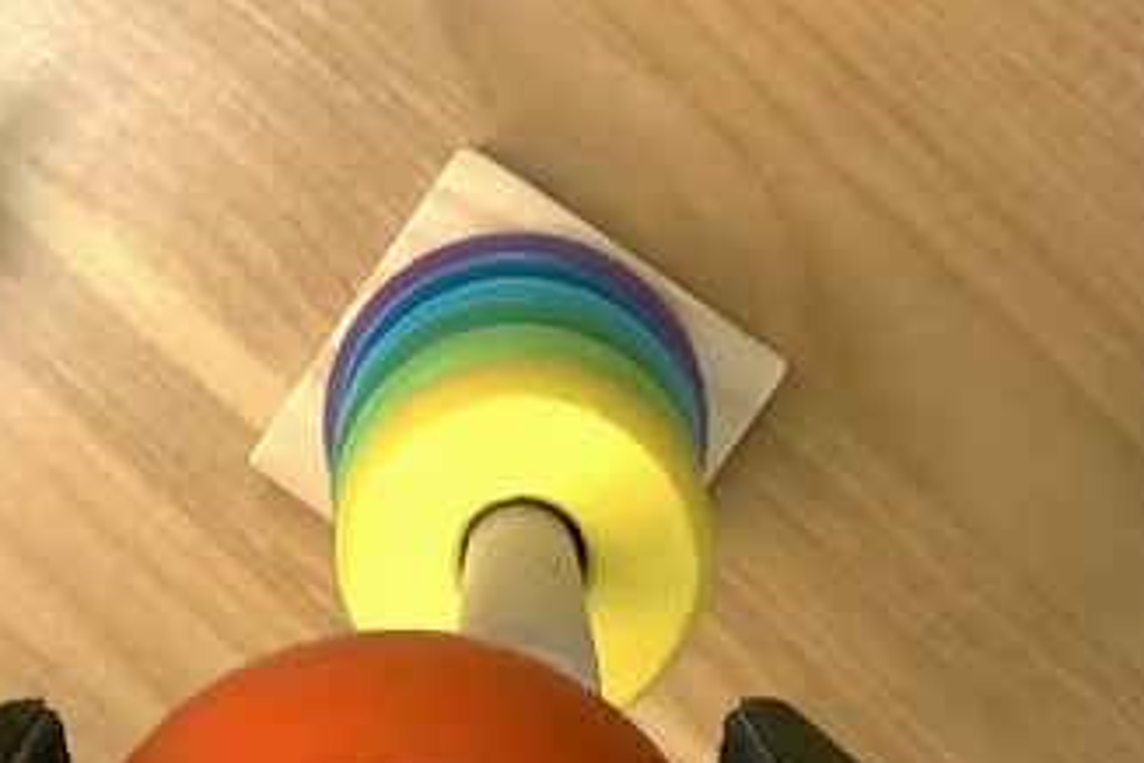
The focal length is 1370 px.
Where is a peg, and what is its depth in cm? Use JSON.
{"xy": [526, 596], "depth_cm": 14.8}
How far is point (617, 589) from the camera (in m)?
0.17
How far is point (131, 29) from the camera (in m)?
0.31
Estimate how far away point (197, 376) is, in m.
0.31
